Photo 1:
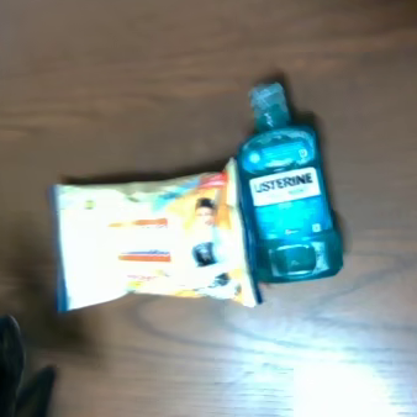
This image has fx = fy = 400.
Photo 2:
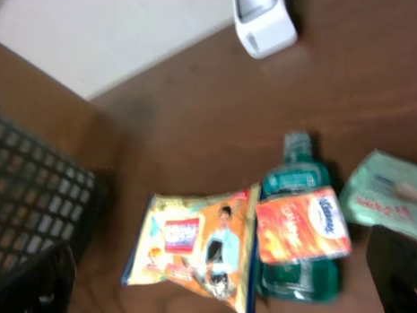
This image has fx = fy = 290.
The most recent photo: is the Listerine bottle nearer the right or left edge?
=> Right
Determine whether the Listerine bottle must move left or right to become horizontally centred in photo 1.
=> Left
